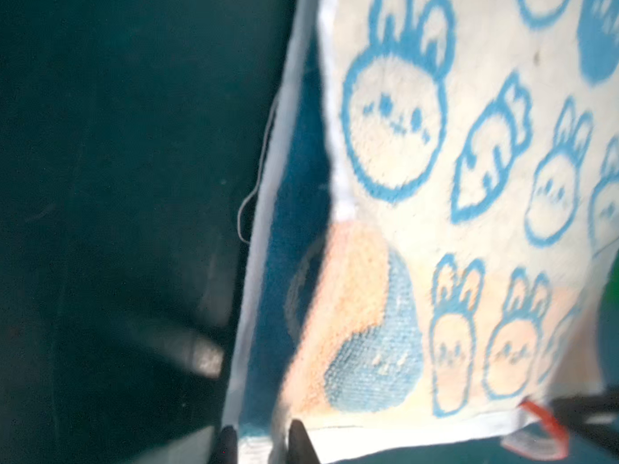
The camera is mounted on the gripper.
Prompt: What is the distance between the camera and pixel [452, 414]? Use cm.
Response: approximately 16.5cm

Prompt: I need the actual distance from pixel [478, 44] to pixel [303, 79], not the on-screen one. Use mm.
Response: approximately 74mm

